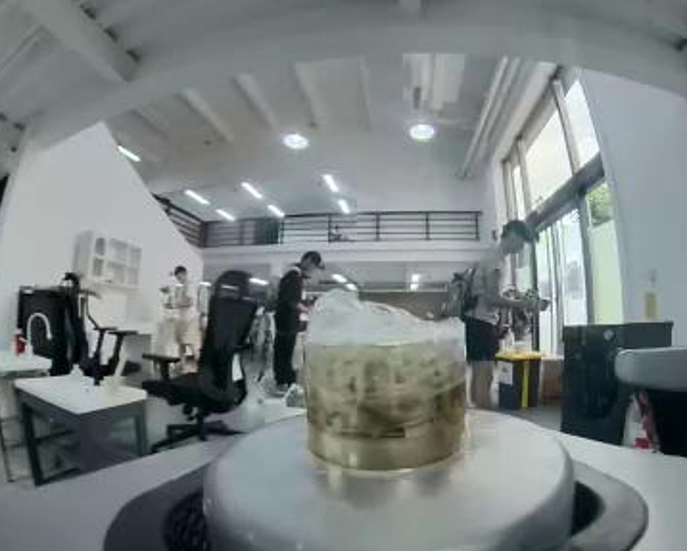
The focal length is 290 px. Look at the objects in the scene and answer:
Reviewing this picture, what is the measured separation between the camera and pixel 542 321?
155.73 inches

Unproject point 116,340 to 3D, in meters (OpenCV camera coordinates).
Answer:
(-1.812, 0.492, 1.999)

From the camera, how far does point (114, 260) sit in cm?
361.7

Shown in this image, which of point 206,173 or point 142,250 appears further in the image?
point 206,173

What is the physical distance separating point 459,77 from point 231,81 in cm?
460.5

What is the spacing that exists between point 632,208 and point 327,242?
594.4 centimetres

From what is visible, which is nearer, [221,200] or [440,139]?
[440,139]

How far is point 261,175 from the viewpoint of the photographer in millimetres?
7243

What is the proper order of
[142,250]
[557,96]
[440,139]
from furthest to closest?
[440,139], [142,250], [557,96]

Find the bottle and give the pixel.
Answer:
(388, 532)

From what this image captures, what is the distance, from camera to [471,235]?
6.46m

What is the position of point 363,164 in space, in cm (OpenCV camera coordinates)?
(45.7, -276.3, 691.5)

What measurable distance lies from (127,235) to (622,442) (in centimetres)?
570.2

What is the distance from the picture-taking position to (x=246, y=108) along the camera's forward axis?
628.1 cm

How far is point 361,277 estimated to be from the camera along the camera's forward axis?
690.5 centimetres

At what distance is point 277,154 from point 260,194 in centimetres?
112.7

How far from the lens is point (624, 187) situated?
70.55 inches

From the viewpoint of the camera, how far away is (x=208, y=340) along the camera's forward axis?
5.077 ft
